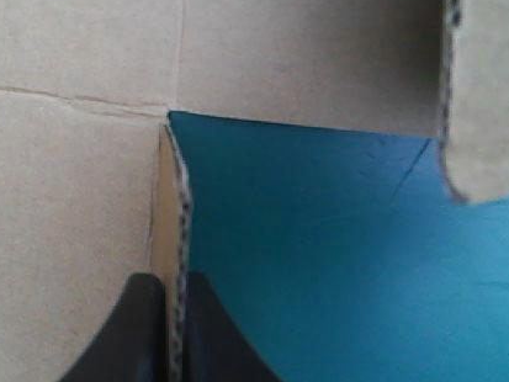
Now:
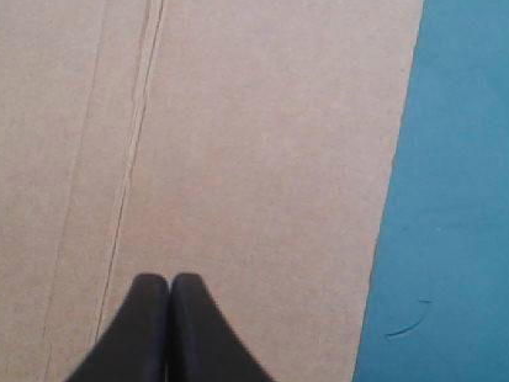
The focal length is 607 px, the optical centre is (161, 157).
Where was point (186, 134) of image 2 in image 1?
out of view
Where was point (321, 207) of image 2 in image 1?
out of view
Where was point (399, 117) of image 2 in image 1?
out of view
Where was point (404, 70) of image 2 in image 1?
out of view
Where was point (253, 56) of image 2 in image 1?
out of view
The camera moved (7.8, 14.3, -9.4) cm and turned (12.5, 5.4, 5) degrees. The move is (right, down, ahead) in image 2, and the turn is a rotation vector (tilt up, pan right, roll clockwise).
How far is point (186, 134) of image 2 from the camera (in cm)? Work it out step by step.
In image 1: out of view, so can't triangulate
Estimated depth ≈ 24.1 cm
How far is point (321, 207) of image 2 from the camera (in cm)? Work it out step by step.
In image 1: out of view, so can't triangulate
Estimated depth ≈ 23.4 cm
